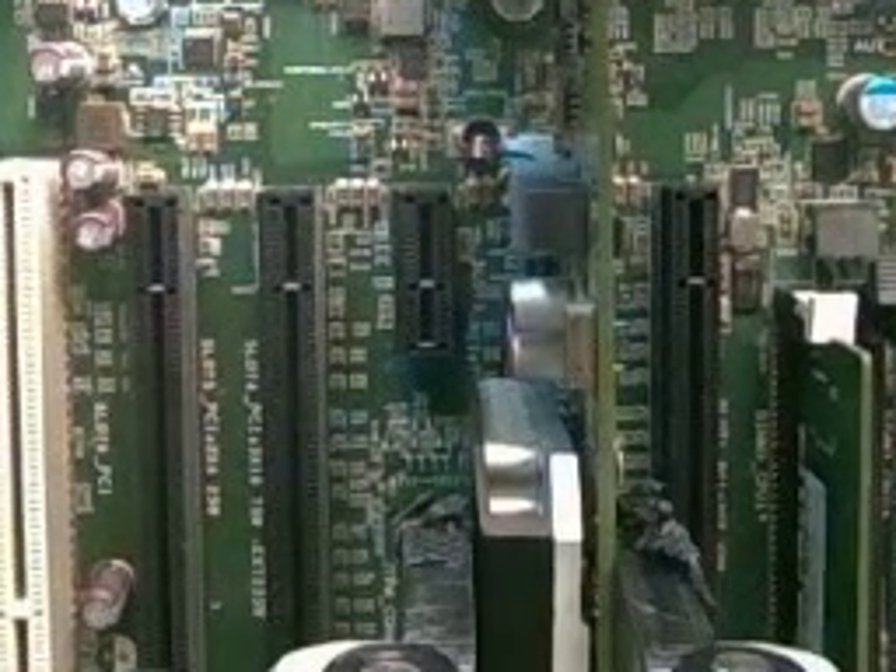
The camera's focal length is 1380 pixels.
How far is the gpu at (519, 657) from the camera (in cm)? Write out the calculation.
Real size ~ 1.2 cm
Edges: (477, 657), (586, 657)
Size in the image = 586 - 477 = 109 px
Distance from the camera = focal length * real size / size in the image = 1380 * 1.2 / 109 = 15.2 cm
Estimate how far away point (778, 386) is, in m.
0.22
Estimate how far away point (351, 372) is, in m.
0.22
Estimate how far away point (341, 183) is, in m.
0.22
